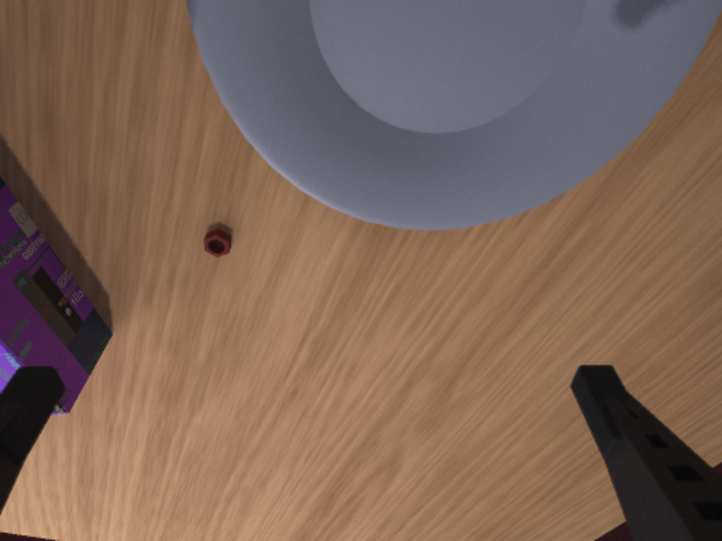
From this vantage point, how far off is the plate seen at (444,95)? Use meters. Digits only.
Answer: 0.155
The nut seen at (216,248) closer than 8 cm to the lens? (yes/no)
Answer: no
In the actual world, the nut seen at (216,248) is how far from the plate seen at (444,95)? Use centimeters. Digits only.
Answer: 10.6
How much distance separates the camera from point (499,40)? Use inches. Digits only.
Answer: 5.7
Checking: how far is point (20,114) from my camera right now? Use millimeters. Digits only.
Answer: 163
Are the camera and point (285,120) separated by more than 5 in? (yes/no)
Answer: yes
